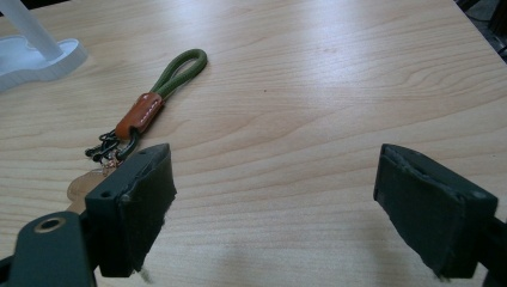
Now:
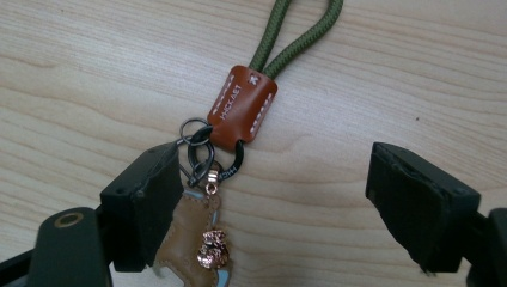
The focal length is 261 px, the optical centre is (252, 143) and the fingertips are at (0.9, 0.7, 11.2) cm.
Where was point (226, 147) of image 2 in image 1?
[124, 136]
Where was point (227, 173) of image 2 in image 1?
[123, 152]
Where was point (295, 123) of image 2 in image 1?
[179, 117]
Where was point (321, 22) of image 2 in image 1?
[193, 65]
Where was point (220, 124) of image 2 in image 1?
[121, 124]
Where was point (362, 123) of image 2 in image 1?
[225, 104]
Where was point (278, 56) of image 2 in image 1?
[167, 84]
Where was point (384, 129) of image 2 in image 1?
[241, 102]
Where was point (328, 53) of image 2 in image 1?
[202, 81]
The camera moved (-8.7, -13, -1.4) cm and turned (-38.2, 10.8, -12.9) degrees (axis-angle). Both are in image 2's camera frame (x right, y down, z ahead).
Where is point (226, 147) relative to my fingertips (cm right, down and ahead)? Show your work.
In image 1: (124, 136)
Lens distortion: small
With the camera's turn undone = (124, 136) rotated by (38.2, -10.8, 12.9) degrees = (20, -154)
Disparity in y = -154 - 147 = -301 px
Pixels from centre = -154 - 143 = -297 px
Depth = (focal length * move down - pixels from centre * move ahead) / disparity = (261 * (-13) - (-297) * (-1.4)) / (-301) = (-3393 - 415.8) / (-301) = -3808.8 / (-301) = 12.7 cm
Right of the camera = (x - centre x) * depth / focal length = (226 - 252) * 12.7 / 261 = -1.3 cm
Down from the camera = (y - centre y) * depth / focal length = (147 - 143) * 12.7 / 261 = 0.2 cm
Offset = (right, down, depth) - fingertips = (-1.3, 0.2, 12.7) - (0.9, 0.7, 11.2) = (-2.2, -0.5, 1.5) cm
Between the fingers? no
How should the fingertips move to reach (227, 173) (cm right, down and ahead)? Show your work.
In image 1: (123, 152)
Lens distortion: small
With the camera's turn undone = (123, 152) rotated by (38.2, -10.8, 12.9) degrees = (25, -120)
Disparity in y = -120 - 173 = -293 px
Pixels from centre = -120 - 143 = -263 px
Depth = (focal length * move down - pixels from centre * move ahead) / disparity = (261 * (-13) - (-263) * (-1.4)) / (-293) = (-3393 - 368.2) / (-293) = -3761.2 / (-293) = 12.8 cm
Right of the camera = (x - centre x) * depth / focal length = (227 - 252) * 12.8 / 261 = -1.2 cm
Down from the camera = (y - centre y) * depth / focal length = (173 - 143) * 12.8 / 261 = 1.5 cm
Offset = (right, down, depth) - fingertips = (-1.2, 1.5, 12.8) - (0.9, 0.7, 11.2) = (-2.1, 0.8, 1.6) cm
Between the fingers? maybe
